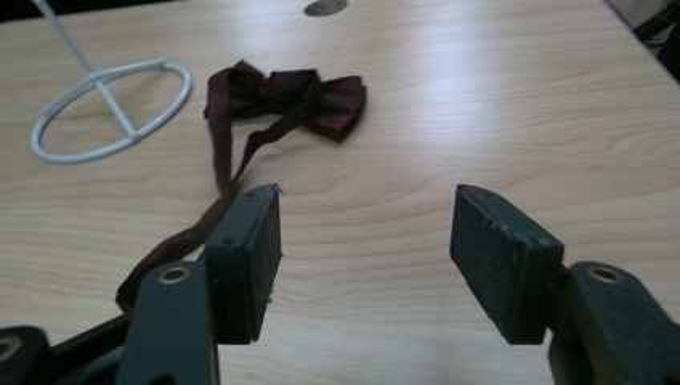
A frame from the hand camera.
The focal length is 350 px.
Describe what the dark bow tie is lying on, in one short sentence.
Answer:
The bow tie is lying on a light wooden tabletop.
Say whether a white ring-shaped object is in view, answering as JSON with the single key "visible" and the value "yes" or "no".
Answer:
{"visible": "yes"}
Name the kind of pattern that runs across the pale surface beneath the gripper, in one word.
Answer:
Woodgrain
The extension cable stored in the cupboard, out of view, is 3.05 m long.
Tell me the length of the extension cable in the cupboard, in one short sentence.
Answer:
The extension cable is 3.05 m long.
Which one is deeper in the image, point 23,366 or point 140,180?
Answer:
point 140,180
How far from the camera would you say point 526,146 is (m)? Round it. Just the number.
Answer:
0.20
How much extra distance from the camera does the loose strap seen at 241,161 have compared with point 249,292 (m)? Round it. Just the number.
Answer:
0.16
